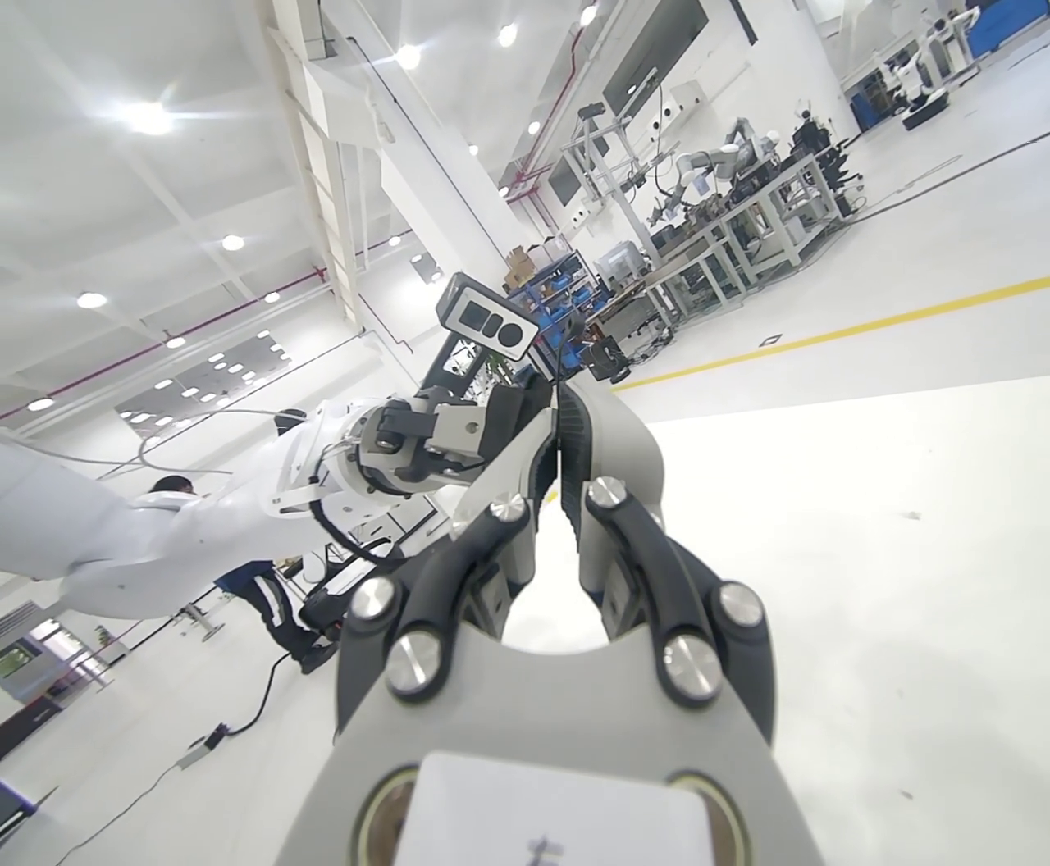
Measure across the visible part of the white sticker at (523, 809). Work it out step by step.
Actual size ≈ 3.5 cm
Opposite edges: (410, 809), (705, 809)
Size in pixels = 705 − 410 = 295 px
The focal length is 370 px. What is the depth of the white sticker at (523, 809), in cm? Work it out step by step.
Depth = focal length × actual size / size in pixels = 370 × 3.5 / 295 = 4.4 cm
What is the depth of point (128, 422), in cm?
530.0
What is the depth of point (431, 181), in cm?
428.0
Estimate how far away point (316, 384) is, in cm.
629.6
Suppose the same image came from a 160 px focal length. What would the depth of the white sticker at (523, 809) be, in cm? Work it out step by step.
Depth = focal length × actual size / size in pixels = 160 × 3.5 / 295 = 1.9 cm
